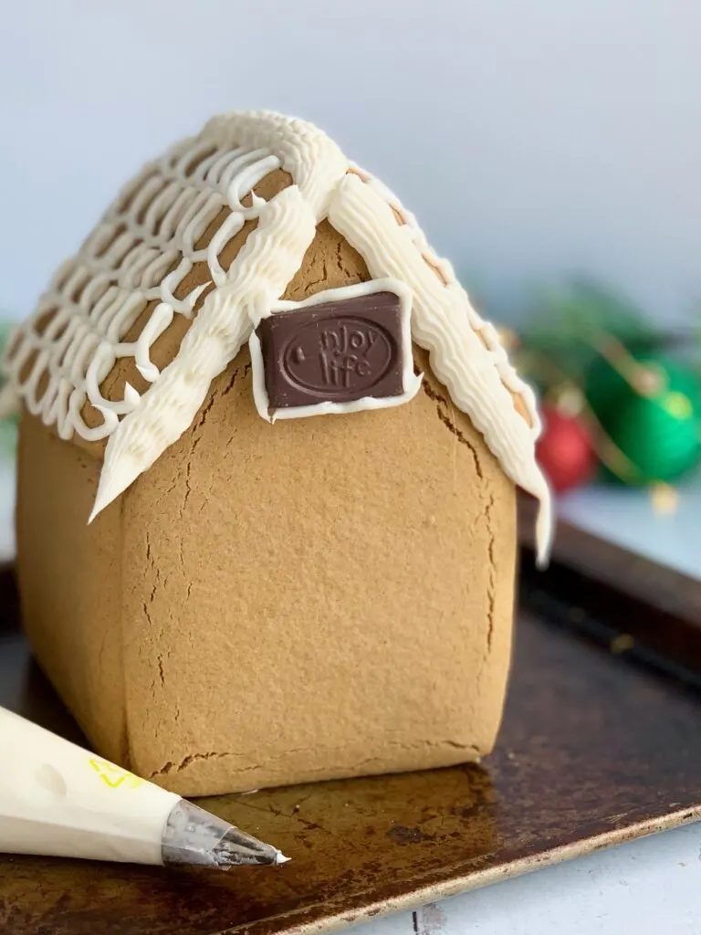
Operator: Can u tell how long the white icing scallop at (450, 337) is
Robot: 10.6 centimeters
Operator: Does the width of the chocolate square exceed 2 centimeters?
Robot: yes
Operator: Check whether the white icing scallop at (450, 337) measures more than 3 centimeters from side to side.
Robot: no
